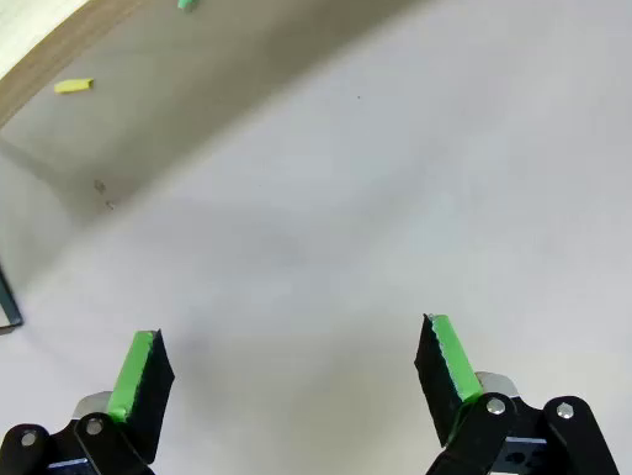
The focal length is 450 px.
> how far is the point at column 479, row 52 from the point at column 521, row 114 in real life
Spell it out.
four centimetres
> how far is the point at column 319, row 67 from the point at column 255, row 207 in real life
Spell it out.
nine centimetres
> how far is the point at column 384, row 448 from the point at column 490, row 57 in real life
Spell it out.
twenty-three centimetres
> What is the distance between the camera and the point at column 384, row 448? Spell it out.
twenty-three centimetres
